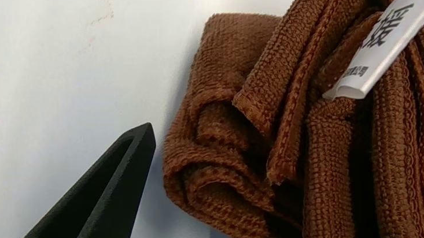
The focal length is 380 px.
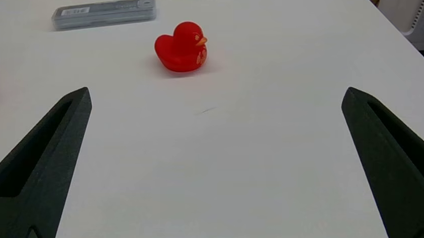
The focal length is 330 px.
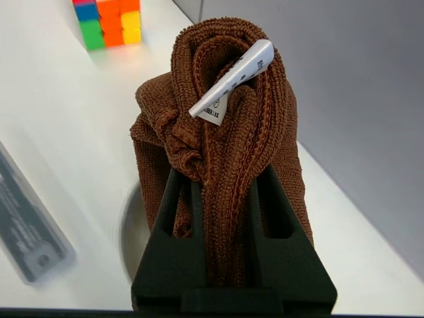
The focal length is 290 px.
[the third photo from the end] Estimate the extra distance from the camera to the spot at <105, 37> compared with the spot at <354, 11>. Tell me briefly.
Close to 5.2 centimetres.
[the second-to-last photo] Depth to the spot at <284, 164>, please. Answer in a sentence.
The depth is 23.0 centimetres.
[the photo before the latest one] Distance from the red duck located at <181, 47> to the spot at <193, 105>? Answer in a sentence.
They're about 5.9 centimetres apart.
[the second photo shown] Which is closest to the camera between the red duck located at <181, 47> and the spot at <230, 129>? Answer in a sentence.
The spot at <230, 129> is closest.
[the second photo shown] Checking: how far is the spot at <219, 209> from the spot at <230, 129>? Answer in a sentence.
My estimate is 7.1 centimetres.
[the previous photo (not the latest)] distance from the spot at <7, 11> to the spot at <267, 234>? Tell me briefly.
About 46.0 centimetres.
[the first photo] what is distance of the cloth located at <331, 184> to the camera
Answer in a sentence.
That's 8.8 centimetres.
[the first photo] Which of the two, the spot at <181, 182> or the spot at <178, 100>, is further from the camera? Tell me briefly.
The spot at <178, 100>, by depth.
